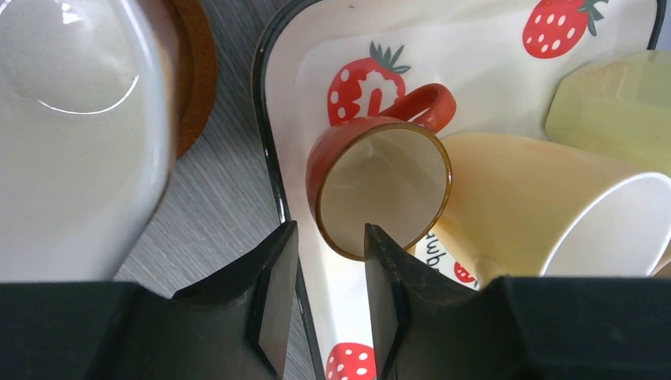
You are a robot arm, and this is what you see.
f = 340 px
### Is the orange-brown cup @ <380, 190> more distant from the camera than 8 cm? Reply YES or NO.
YES.

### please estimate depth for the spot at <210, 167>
About 17.3 cm.

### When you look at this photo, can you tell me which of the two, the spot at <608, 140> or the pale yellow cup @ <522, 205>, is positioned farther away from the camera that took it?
The spot at <608, 140>.

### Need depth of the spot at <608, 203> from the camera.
About 15.4 cm.

